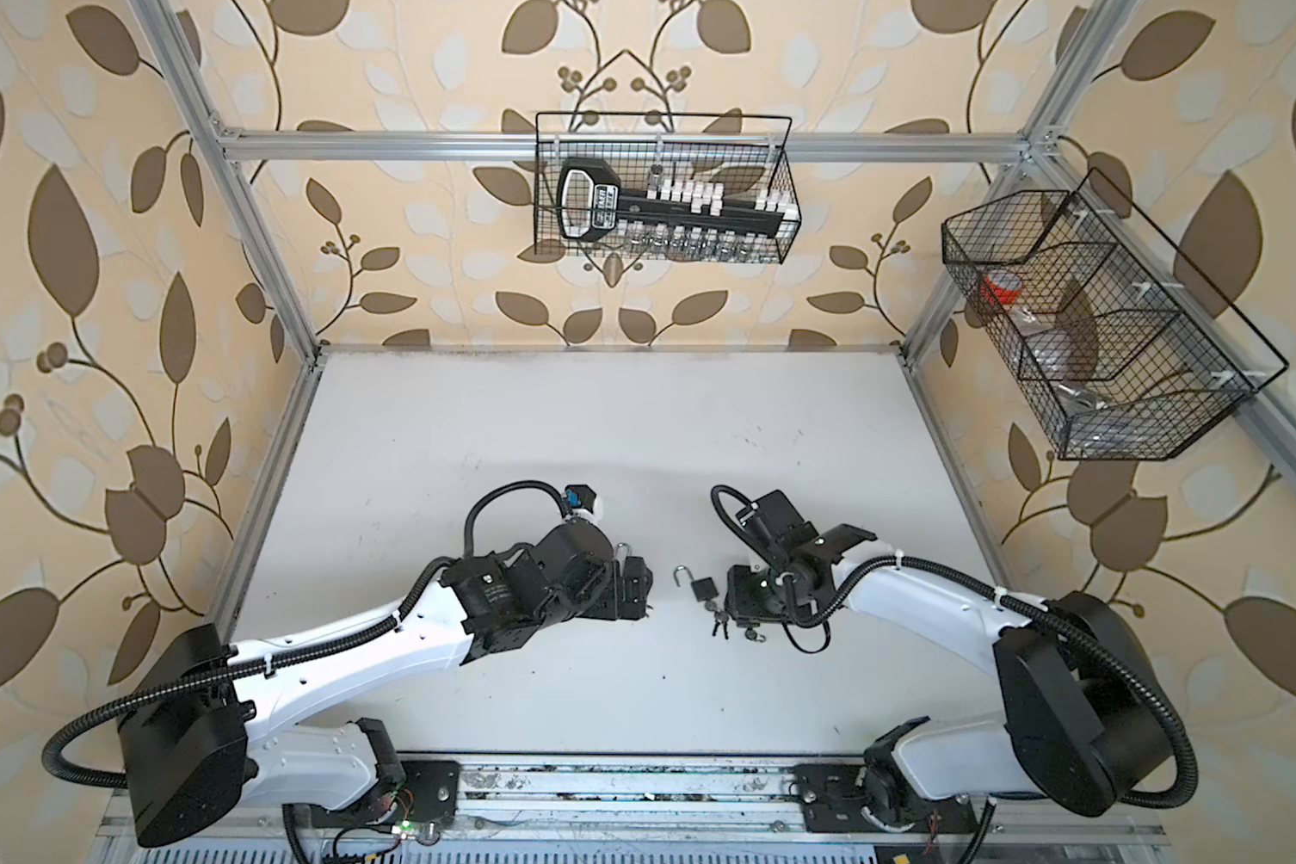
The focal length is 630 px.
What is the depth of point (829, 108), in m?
0.906
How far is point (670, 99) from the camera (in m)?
0.901
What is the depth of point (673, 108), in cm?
90.8
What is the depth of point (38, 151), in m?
0.652
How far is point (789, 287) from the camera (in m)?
1.153
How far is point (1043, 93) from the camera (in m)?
0.884
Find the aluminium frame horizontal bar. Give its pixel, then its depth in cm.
(236, 146), 92.9 cm
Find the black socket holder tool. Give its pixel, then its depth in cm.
(697, 218), 83.6 cm
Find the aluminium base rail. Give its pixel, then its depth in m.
(517, 822), 0.739 m
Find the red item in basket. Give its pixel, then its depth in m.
(998, 284), 0.888 m
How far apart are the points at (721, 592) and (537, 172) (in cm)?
68.2
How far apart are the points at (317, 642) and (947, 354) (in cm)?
117.6
